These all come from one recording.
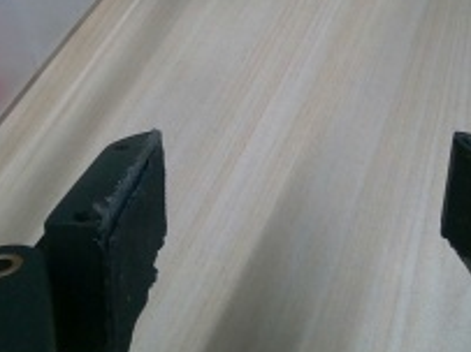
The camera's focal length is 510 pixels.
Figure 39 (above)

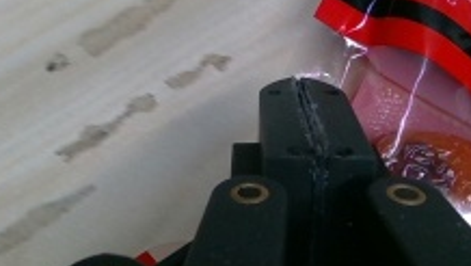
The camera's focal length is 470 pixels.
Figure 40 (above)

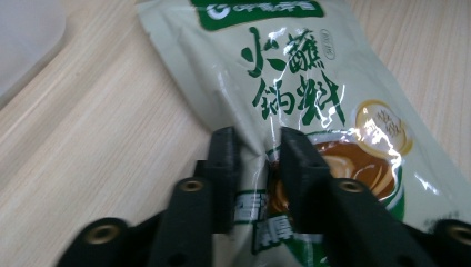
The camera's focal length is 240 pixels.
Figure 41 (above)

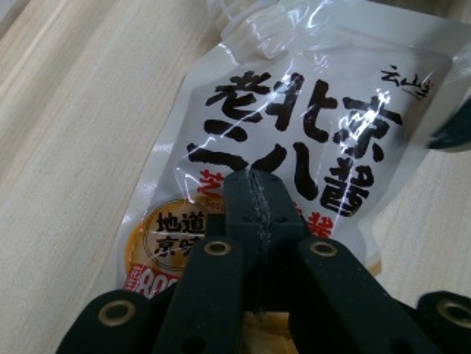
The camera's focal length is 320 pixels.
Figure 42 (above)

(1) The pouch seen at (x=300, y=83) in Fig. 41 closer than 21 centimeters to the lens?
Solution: Yes
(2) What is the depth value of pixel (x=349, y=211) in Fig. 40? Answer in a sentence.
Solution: The distance between the camera and pixel (x=349, y=211) in Fig. 40 comes out to 7.8 centimeters.
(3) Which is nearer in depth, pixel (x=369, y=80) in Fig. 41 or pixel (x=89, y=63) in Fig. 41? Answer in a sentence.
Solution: For pixel (x=369, y=80) in Fig. 41 versus pixel (x=89, y=63) in Fig. 41, closer to the camera is pixel (x=369, y=80) in Fig. 41.
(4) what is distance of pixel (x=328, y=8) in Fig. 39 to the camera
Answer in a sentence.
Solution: The distance between the camera and pixel (x=328, y=8) in Fig. 39 comes out to 20.1 centimeters.
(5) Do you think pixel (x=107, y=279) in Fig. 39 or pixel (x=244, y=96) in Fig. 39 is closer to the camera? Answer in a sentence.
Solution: Of pixel (x=107, y=279) in Fig. 39 and pixel (x=244, y=96) in Fig. 39, the one in front from the camera's view is pixel (x=107, y=279) in Fig. 39.
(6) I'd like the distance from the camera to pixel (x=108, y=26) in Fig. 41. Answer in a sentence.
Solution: In camera coordinates, pixel (x=108, y=26) in Fig. 41 has a depth of 14.4 centimeters.
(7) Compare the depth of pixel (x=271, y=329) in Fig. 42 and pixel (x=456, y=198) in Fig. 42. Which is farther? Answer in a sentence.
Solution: Of the pair pixel (x=271, y=329) in Fig. 42 and pixel (x=456, y=198) in Fig. 42, the one farther out is pixel (x=456, y=198) in Fig. 42.
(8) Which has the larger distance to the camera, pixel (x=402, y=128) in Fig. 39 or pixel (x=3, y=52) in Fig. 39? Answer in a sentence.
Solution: Between pixel (x=3, y=52) in Fig. 39 and pixel (x=402, y=128) in Fig. 39, the one that lies farther from the camera is pixel (x=402, y=128) in Fig. 39.
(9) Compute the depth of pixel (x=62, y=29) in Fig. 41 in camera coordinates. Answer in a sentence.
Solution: The distance between the lens and pixel (x=62, y=29) in Fig. 41 is 12.8 centimeters.
